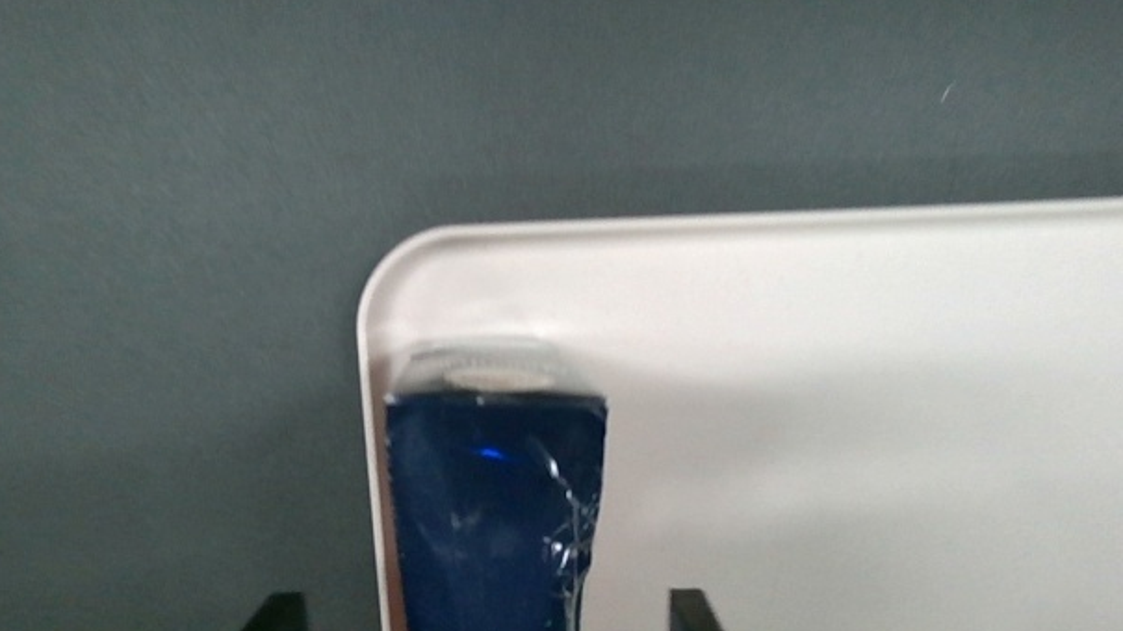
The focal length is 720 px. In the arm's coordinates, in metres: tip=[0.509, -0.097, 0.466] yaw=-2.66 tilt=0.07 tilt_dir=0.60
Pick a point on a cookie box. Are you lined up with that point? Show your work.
Cookie box: pixel (492, 509)
Where the gripper would land: (480, 600)
Offset right in the image ≈ 0.005 m
Offset up in the image ≈ 0.025 m
Image right, in the arm's axes = (cos(yaw), sin(yaw)) = (cos(-2.66), sin(-2.66)) = (-0.886, -0.463)
Image up, in the arm's axes = (-sin(yaw), cos(yaw)) = (0.463, -0.886)
Move = offset right · image right + offset up · image up = 0.005 · (-0.886, -0.463) + 0.025 · (0.463, -0.886) = (0.007, -0.024) m
Target = tip + move = (0.509, -0.097) + (0.007, -0.024) = (0.516, -0.121) m
Length of the move = √(0.007² + (-0.024)²) = 0.025 m
Lined up (within 0.02 m)? 0.025 ≥ 0.02, so no
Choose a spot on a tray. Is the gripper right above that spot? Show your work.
Tray: pixel (826, 398)
Where the gripper would land: (480, 600)
Offset right in the image ≈ 0.088 m
Offset up in the image ≈ 0.039 m
Image right, in the arm's axes = (cos(yaw), sin(yaw)) = (cos(-2.66), sin(-2.66)) = (-0.886, -0.463)
Image up, in the arm's axes = (-sin(yaw), cos(yaw)) = (0.463, -0.886)
Move = offset right · image right + offset up · image up = 0.088 · (-0.886, -0.463) + 0.039 · (0.463, -0.886) = (-0.060, -0.075) m
Target = tip + move = (0.509, -0.097) + (-0.060, -0.075) = (0.449, -0.172) m
Length of the move = √((-0.060)² + (-0.075)²) = 0.096 m
Lined up (within 0.02 m)? 0.096 ≥ 0.02, so no
